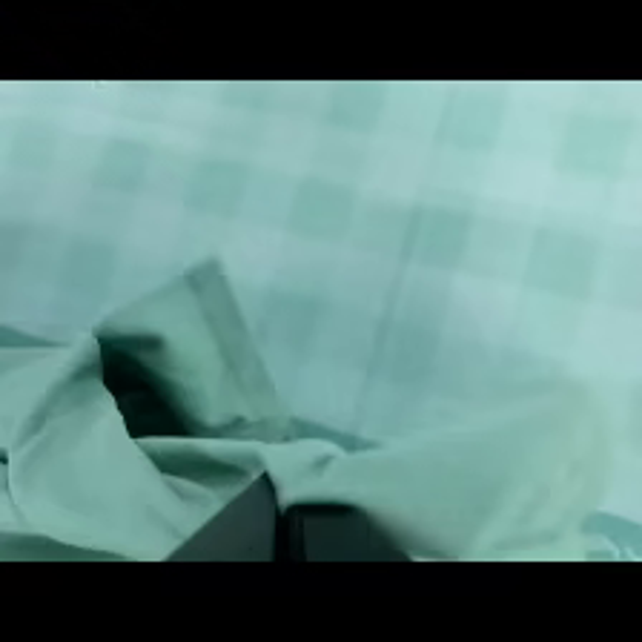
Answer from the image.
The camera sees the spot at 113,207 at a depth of 50.1 cm.
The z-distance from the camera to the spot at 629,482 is 39.4 cm.
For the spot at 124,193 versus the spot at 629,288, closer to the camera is the spot at 629,288.
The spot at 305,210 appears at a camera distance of 46.8 cm.
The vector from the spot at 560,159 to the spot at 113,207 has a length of 31.8 cm.
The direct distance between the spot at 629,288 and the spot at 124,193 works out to 35.7 cm.
